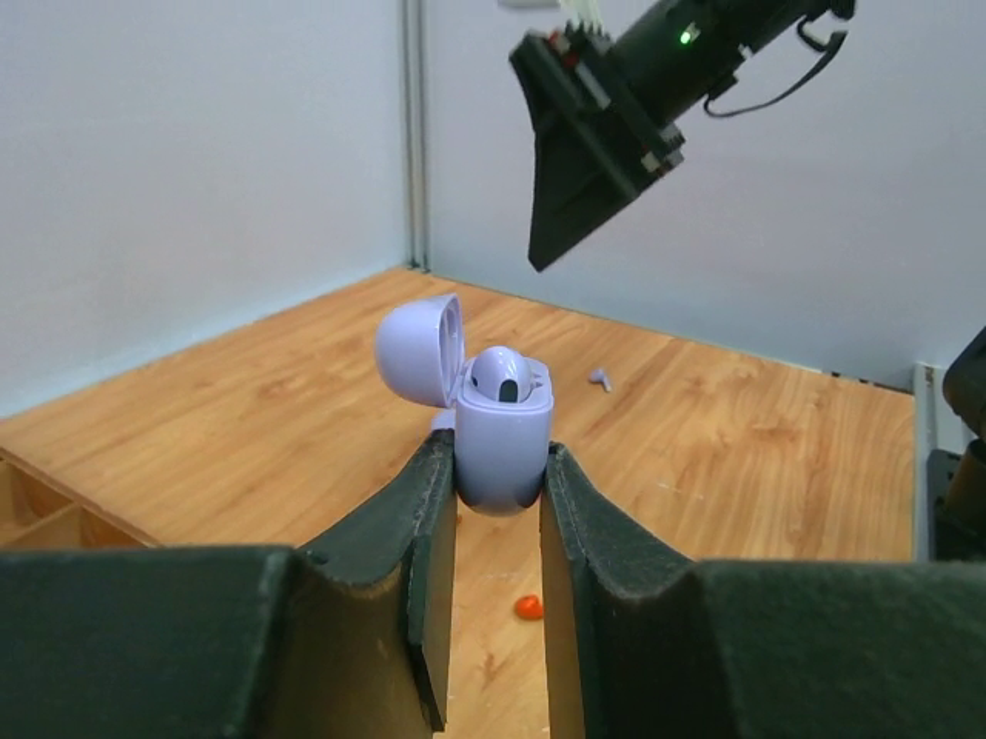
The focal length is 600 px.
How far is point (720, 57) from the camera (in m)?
0.31
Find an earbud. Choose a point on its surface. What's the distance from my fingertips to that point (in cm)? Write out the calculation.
Where the fingertips would meet: at (499, 449), depth ≈ 14.9 cm
Earbud: at (501, 373), depth ≈ 12.2 cm
Forward = object depth − fingertip depth = 12.2 − 14.9 = -2.7 cm
Right of the fingertips ≈ 0.1 cm
Down from the fingertips ≈ -1.9 cm
Straight-line distance = √(forward² + right² + down²) = √((-2.7)² + 0.1² + (-1.9)²) = 3.3 cm
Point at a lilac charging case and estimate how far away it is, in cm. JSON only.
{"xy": [501, 438], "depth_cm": 11.7}
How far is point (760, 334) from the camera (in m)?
0.78
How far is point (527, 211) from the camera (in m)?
0.89
